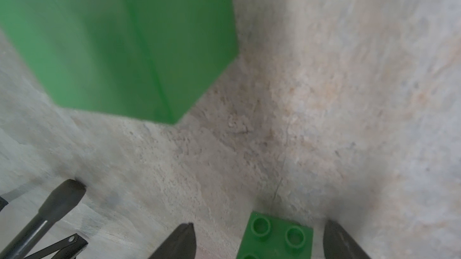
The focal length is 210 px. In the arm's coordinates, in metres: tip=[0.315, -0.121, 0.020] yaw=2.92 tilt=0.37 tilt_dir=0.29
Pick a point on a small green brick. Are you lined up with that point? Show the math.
Small green brick: pixel (274, 250)
Spot straight below the gripper: (260, 231)
Gap right in the picture ≈ 0.009 m
Gap up in the picture ≈ 0.003 m
Picture right, in the arm's axes = (cos(yaw), sin(yaw)) = (cos(2.92), sin(2.92)) = (-0.976, 0.220)
Picture up, in the arm's axes = (-sin(yaw), cos(yaw)) = (-0.220, -0.976)
Move = gap right × picture right + gap up × picture up = 0.009 × (-0.976, 0.220) + 0.003 × (-0.220, -0.976) = (-0.009, -0.001) m
Goal = tip + move = (0.315, -0.121) + (-0.009, -0.001) = (0.306, -0.122) m
Distance to move = √((-0.009)² + (-0.001)²) = 0.009 m
Lined up (within 0.02 m)? 0.009 < 0.02, so yes
